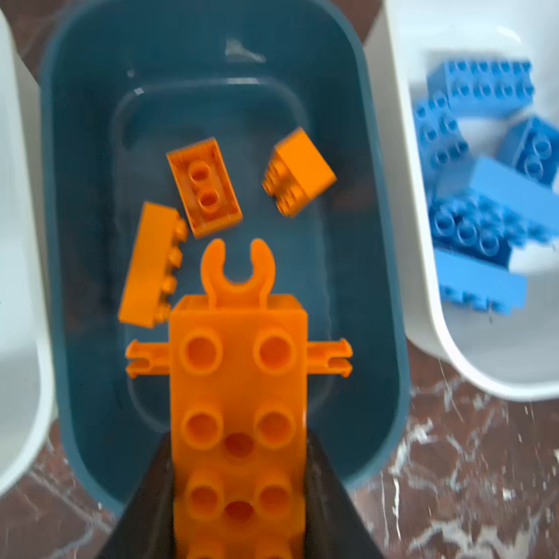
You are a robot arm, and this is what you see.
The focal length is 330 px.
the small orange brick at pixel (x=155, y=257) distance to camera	0.19 m
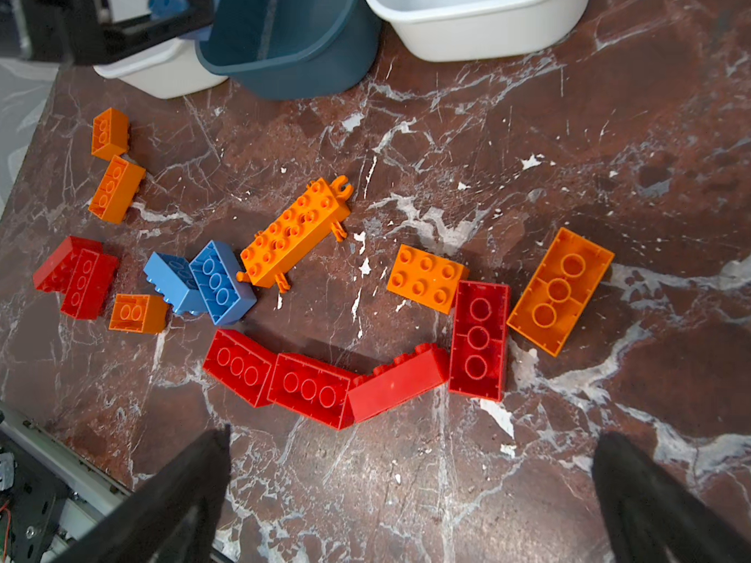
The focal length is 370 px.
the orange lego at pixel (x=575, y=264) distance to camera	0.22 m
